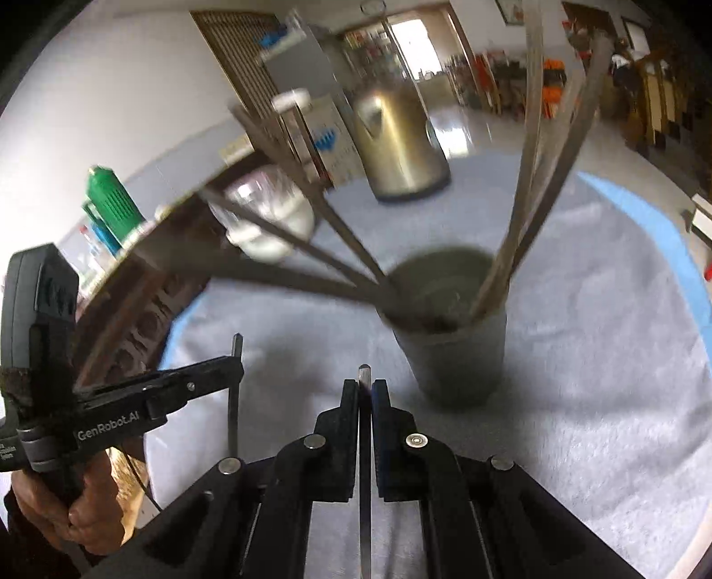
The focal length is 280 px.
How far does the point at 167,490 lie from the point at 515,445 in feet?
1.254

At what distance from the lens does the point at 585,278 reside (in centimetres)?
21.0

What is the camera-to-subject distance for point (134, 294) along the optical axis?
42.4cm

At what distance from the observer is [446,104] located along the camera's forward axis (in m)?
3.677

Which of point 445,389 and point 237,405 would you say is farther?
point 237,405

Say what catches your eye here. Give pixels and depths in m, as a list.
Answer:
- brass-coloured kettle (397,146): 0.398 m
- dark round holder (451,339): 0.128 m

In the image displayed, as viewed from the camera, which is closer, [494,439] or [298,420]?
[494,439]

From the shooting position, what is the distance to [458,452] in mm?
160

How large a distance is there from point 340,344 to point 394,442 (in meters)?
0.208

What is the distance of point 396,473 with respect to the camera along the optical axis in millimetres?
66

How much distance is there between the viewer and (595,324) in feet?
0.572

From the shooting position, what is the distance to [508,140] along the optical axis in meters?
2.124

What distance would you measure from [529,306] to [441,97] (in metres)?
4.840

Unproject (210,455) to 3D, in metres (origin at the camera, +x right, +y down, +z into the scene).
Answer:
(-0.165, 0.181, 0.237)

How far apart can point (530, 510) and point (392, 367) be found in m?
0.197

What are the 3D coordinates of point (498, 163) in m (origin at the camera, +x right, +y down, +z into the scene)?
(0.282, -0.259, 0.460)

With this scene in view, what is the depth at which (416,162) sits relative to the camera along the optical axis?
0.412 m

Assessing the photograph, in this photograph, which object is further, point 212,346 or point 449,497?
point 212,346
